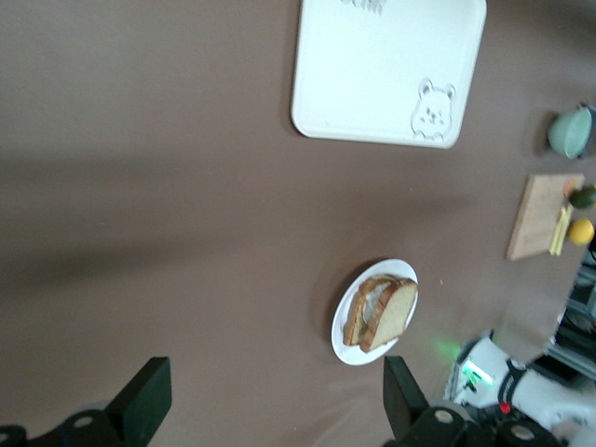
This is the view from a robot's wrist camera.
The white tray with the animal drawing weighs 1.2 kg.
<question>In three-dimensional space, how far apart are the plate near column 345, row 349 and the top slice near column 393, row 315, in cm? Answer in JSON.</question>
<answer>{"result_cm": 11.3}</answer>
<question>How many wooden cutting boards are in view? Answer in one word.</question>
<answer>One</answer>
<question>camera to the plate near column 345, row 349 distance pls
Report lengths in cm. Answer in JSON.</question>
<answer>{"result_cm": 68.1}</answer>
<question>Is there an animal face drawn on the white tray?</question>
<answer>Yes, there is</answer>
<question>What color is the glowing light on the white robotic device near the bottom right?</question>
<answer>Green</answer>
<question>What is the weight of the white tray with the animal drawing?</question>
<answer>1.2 kg</answer>
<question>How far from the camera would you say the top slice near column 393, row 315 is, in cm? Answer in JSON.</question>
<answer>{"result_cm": 66.3}</answer>
